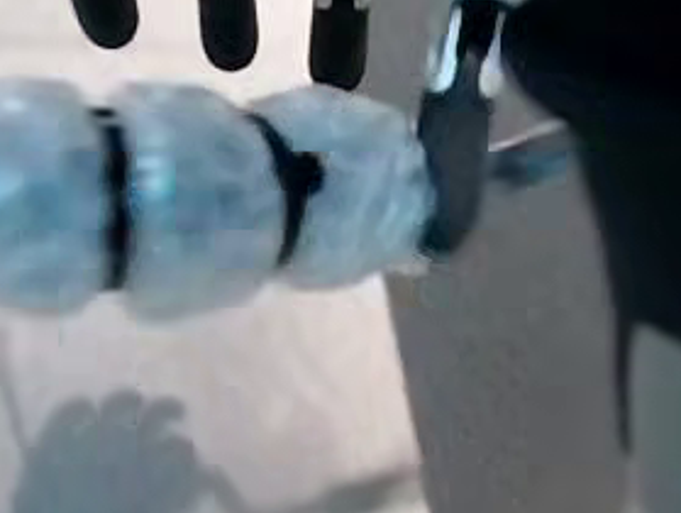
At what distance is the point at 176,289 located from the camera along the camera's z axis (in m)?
0.110

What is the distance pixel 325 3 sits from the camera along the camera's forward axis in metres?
0.174

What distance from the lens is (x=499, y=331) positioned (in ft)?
1.732

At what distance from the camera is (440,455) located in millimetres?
483

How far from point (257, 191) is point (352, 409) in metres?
0.381

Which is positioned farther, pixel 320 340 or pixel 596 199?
pixel 320 340

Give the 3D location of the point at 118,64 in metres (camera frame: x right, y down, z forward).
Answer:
(-0.132, -0.113, 0.460)

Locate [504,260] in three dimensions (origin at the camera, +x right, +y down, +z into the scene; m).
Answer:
(0.115, 0.003, 0.545)

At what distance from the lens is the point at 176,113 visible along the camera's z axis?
9.2 cm

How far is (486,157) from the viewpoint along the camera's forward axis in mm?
146

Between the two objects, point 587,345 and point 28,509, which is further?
point 587,345

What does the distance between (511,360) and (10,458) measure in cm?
32.1

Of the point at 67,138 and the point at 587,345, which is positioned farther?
the point at 587,345

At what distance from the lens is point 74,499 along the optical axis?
1.260 feet

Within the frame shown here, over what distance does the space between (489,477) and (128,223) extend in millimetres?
439

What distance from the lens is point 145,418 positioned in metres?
0.410

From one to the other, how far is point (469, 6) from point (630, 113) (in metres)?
0.033
